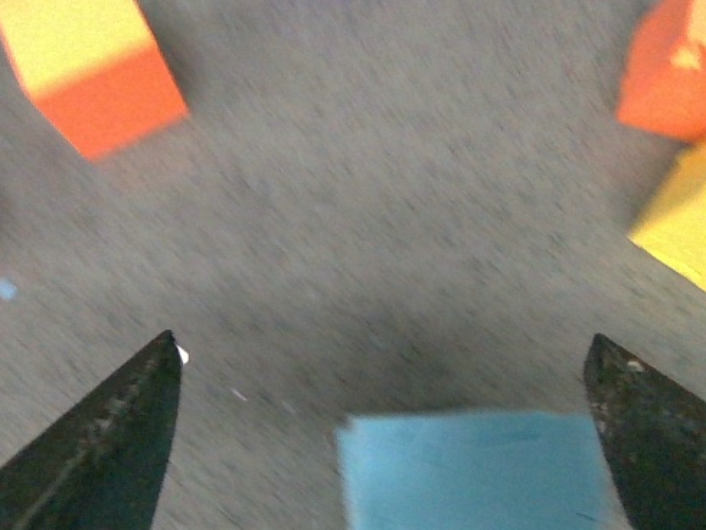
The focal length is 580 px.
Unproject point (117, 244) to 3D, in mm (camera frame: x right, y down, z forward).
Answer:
(-113, -10, 269)

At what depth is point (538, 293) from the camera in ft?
0.898

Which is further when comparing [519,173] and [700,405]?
[519,173]

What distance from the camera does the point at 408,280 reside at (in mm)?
272

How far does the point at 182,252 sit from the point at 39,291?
69mm

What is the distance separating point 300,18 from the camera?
0.306 metres

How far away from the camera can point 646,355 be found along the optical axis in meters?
0.269

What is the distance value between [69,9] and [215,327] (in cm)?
15.1

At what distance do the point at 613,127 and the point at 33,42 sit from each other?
27.6 cm

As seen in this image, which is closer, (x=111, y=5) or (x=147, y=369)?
(x=147, y=369)

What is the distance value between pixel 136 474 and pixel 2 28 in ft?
0.747

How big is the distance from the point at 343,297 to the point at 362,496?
0.139 meters

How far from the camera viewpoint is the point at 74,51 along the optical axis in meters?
0.229

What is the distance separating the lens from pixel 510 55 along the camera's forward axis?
12.09 inches

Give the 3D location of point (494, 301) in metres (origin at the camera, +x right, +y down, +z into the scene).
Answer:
(0.066, 0.017, 0.271)

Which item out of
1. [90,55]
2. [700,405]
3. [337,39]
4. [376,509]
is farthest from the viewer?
[337,39]

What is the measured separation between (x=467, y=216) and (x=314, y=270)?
7.8cm

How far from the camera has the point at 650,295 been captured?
27.7 centimetres

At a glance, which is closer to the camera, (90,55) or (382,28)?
(90,55)

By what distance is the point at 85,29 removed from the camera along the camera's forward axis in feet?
0.760

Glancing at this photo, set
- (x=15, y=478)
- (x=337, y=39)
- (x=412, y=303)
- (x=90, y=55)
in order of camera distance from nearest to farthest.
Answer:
(x=15, y=478)
(x=90, y=55)
(x=412, y=303)
(x=337, y=39)

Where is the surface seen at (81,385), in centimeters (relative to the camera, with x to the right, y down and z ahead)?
(-12.2, 5.4, 25.2)

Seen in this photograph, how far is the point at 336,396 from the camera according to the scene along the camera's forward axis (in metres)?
0.257
